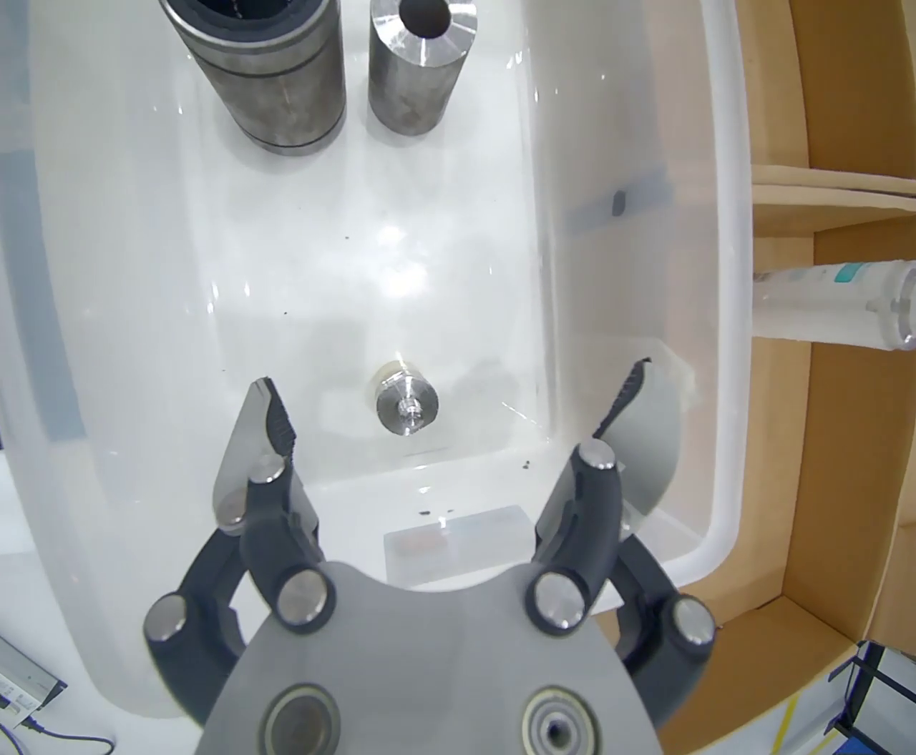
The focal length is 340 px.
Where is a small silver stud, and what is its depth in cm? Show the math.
Position in the image: (404, 407)
Opposite edges: (377, 414), (427, 381)
Size in the image = √((427 − 377)² + (414 − 381)²) = 60 px
Real size ≈ 2.4 cm
Depth = focal length × real size ÷ size in the image = 340 × 2.4 ÷ 60 = 13.6 cm
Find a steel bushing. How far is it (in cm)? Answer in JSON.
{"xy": [420, 64], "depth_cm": 11.5}
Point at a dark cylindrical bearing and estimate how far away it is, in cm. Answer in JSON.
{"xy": [269, 71], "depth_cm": 9.8}
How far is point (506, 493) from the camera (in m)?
0.202
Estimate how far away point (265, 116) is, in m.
0.122
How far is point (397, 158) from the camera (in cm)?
16.5
